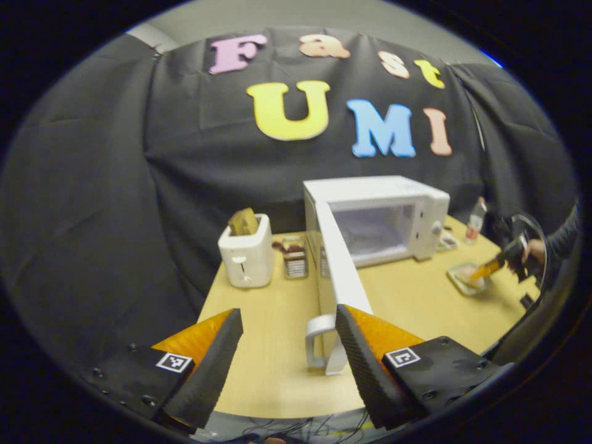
Relative to the camera, the toaster at <246, 253> sits at a depth of 50.4 centimeters.
The actual distance between the spot at pixel <195, 216> and the toaster at <246, 253> is close to 46.7 centimeters.
The camera's distance to the spot at pixel <433, 164> comes out to 85.0 centimeters.
The spot at pixel <277, 135> and the spot at pixel <411, 191> differ in depth, and the closer of them is the spot at pixel <411, 191>.
Measured from the camera, the spot at pixel <378, 240> is 71.0 centimeters away.
